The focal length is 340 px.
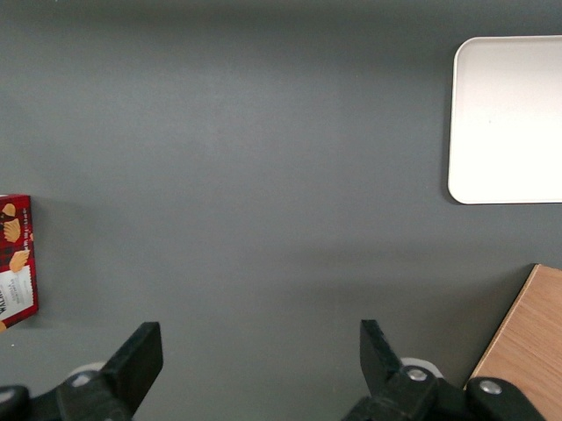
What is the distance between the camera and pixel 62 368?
62.8cm

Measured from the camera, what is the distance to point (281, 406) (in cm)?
63.5

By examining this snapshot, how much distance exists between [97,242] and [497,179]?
27.37 inches

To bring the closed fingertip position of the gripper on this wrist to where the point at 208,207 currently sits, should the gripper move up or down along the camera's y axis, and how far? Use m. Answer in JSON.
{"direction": "up", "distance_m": 0.066}

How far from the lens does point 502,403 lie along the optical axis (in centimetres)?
8.8

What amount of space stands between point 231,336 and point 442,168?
18.49 inches

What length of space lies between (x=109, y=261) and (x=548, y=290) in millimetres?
738

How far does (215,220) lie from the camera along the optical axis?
23.01 inches

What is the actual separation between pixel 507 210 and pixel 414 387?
1.953ft

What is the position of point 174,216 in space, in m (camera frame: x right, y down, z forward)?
(-0.187, 0.002, 0.584)

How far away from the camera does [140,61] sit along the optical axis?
21.56 inches

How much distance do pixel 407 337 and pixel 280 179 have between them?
364 millimetres

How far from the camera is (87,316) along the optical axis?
2.009ft

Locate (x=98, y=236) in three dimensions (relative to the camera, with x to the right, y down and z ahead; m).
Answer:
(-0.322, 0.037, 0.591)

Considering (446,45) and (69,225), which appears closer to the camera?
(446,45)

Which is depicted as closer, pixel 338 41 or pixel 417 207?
pixel 338 41

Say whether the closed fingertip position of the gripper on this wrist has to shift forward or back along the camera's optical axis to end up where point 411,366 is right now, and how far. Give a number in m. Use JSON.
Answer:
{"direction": "back", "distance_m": 0.055}

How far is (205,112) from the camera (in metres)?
0.558

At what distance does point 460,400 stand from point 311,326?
53.4 centimetres

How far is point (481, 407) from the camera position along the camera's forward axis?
0.289 feet

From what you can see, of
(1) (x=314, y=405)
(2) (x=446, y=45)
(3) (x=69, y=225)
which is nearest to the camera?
(2) (x=446, y=45)

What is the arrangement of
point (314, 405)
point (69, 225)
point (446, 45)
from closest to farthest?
point (446, 45) < point (69, 225) < point (314, 405)

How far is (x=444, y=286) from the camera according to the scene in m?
0.599

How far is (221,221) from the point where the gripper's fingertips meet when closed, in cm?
43.4

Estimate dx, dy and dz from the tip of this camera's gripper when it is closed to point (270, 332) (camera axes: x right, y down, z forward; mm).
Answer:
(-11, 160, 450)

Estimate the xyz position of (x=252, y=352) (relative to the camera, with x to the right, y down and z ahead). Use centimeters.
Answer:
(-5.7, 25.0, 61.9)
